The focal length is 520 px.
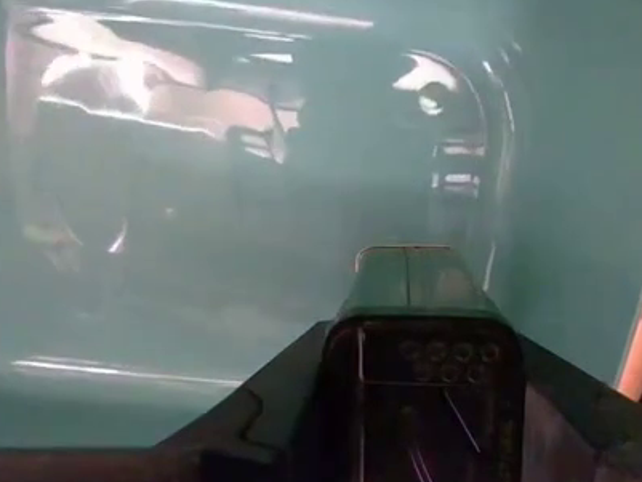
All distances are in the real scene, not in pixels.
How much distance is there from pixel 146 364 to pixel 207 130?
9.6 cm

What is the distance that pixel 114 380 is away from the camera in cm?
21.1

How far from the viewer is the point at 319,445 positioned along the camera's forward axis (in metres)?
0.079

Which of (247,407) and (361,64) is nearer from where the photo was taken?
(247,407)

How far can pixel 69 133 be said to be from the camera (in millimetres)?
187

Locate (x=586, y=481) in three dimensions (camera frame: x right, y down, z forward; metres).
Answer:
(0.032, 0.029, 0.059)

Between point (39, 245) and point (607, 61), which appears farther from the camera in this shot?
point (39, 245)

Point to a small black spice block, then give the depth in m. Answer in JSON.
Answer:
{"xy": [418, 383], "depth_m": 0.076}

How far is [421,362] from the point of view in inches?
3.00

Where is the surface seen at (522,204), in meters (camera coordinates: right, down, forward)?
(0.071, -0.013, 0.177)

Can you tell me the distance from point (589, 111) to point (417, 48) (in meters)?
0.061

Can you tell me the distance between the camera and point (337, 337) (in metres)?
0.078

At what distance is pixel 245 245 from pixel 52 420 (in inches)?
4.18

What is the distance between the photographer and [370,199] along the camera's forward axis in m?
0.183

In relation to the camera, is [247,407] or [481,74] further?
[481,74]

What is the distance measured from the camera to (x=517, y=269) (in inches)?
7.21

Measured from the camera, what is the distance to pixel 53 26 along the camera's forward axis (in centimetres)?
17.6

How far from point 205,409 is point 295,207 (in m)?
0.090
